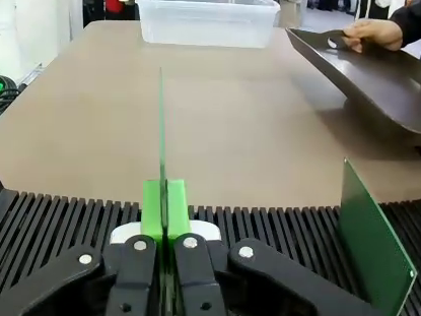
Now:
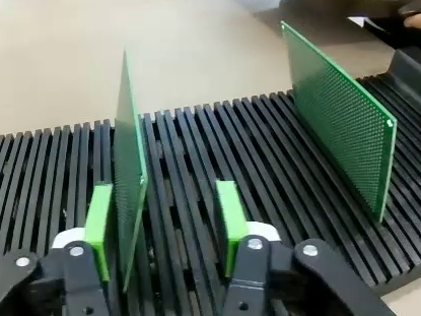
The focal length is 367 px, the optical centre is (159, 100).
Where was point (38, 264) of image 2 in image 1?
on the gripper
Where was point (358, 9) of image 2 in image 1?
[412, 140]
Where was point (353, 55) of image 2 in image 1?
[397, 174]
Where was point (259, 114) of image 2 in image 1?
[306, 225]
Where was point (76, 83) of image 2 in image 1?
[145, 157]
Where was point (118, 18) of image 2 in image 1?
[187, 91]
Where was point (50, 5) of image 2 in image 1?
[121, 59]
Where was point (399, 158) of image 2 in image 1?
[414, 284]
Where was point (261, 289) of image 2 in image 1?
on the gripper
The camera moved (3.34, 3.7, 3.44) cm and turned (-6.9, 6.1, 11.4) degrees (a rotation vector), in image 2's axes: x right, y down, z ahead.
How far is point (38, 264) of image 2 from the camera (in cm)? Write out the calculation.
In image 1: it moves with the camera, so can't triangulate
Depth ≈ 9.1 cm
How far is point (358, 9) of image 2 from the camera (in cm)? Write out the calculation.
In image 1: (412, 140)
Lens distortion: too large to triangulate
Depth ≈ 31.9 cm
